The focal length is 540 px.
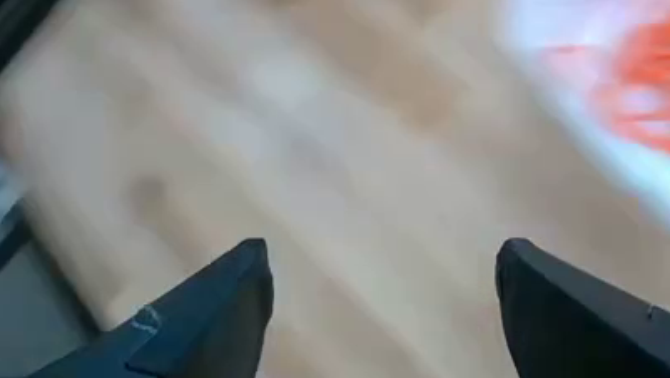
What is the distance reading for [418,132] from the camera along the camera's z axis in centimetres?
32.6

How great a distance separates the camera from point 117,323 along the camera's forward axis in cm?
37.4

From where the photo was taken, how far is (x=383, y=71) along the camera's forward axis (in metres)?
0.34

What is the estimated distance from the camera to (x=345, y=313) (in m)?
0.32

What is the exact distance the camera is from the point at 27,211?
0.43 meters

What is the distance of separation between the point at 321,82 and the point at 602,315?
301 mm

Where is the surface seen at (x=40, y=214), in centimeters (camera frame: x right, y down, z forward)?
(-22.7, 2.0, 42.2)

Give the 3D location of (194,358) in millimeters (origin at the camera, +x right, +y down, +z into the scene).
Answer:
(-16, 20, 64)

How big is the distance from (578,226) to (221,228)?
0.22 metres

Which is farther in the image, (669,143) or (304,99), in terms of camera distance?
(304,99)

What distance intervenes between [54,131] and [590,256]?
1.311 ft

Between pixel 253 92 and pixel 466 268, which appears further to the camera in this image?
pixel 253 92

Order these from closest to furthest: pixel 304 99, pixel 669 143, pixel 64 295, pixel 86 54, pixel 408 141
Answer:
pixel 669 143 → pixel 408 141 → pixel 304 99 → pixel 64 295 → pixel 86 54

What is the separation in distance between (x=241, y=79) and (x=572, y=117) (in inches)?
8.57

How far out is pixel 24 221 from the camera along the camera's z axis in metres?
0.43

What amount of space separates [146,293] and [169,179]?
0.08 m

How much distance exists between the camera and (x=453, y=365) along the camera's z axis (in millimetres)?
291

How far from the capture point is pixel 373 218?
1.065 ft

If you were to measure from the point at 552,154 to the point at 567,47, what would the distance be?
0.06m

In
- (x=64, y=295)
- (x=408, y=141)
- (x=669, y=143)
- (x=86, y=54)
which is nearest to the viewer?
(x=669, y=143)

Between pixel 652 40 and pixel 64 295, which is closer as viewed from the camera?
pixel 652 40

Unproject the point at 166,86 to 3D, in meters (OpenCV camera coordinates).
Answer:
(-0.126, -0.077, 0.405)

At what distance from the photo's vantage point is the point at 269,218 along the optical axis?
350 millimetres
